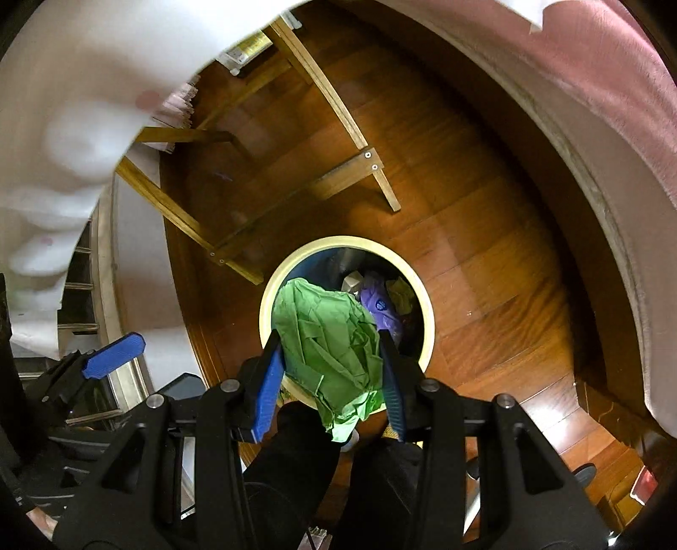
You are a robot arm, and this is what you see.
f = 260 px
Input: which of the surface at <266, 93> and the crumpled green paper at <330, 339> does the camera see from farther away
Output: the surface at <266, 93>
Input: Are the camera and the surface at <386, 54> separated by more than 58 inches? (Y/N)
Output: N
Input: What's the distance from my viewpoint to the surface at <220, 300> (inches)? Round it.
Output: approx. 29 inches
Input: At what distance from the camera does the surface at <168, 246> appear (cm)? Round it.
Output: approx. 76 centimetres
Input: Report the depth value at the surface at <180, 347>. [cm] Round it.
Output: approx. 64 centimetres
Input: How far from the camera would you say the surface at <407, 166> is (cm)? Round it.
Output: approx. 57 centimetres
